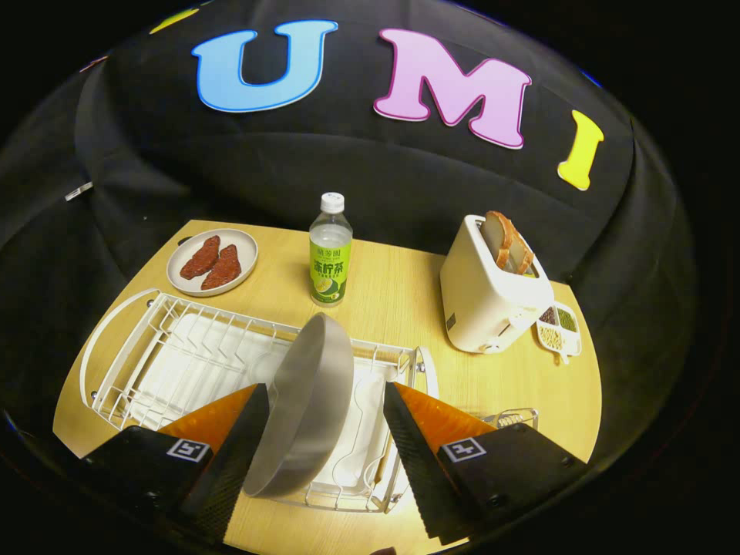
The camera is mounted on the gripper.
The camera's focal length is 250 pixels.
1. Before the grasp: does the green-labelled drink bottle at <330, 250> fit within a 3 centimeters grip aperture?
no
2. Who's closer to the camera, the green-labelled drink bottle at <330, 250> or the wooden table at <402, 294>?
The green-labelled drink bottle is nearer.
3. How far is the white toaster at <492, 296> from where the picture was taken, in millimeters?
The camera is 270 millimeters from the white toaster at <492, 296>.
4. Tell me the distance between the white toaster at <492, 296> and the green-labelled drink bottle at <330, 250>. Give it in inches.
roughly 8.6 inches
